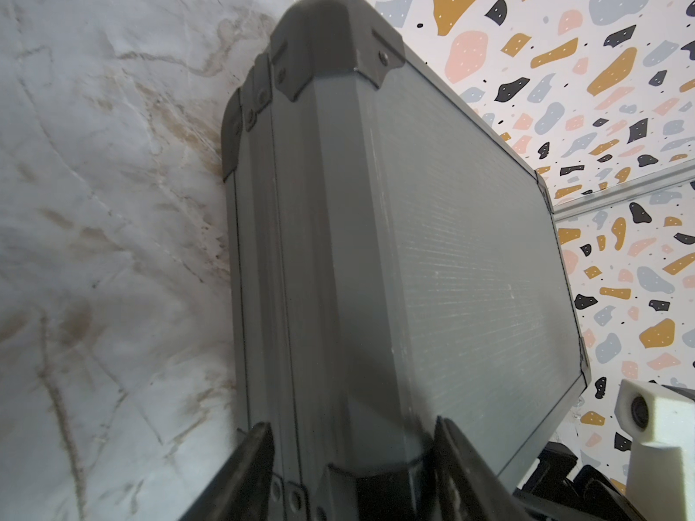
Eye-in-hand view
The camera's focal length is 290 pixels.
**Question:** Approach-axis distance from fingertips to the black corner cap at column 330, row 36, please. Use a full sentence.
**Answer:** In the gripper's forward direction, the gap from the tips to the black corner cap at column 330, row 36 measures 66 millimetres.

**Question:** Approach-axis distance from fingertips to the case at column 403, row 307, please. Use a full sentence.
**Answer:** In the gripper's forward direction, the gap from the tips to the case at column 403, row 307 measures 16 millimetres.

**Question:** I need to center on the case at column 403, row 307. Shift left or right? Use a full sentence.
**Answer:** For alignment with the case at column 403, row 307, the direction of travel is right.

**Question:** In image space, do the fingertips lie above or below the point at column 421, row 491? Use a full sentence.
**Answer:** The fingertips appear above the point at column 421, row 491 in the camera image.

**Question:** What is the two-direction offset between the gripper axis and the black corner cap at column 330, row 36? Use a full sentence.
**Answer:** It's 8 millimetres to the left and 110 millimetres up in the gripper's frame.

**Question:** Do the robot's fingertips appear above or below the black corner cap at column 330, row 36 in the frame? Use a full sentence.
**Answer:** In the frame, the robot's fingertips are below the black corner cap at column 330, row 36.

